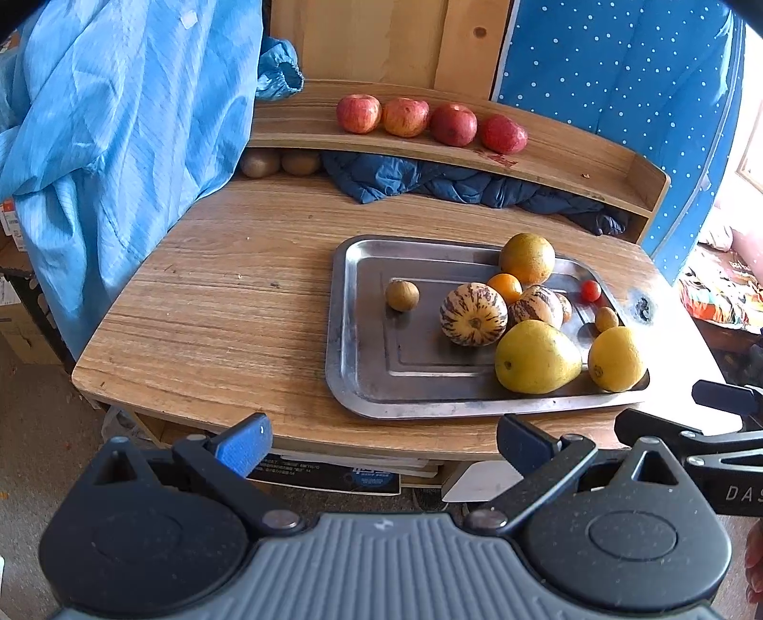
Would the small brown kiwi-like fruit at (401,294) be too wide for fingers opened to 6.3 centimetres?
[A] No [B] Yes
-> [A] No
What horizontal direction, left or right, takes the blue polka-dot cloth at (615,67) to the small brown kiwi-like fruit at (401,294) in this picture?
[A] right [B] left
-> [B] left
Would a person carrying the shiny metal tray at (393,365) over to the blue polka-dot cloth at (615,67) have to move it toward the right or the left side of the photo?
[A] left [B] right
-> [B] right
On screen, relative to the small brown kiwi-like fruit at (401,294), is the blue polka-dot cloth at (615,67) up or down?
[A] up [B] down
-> [A] up
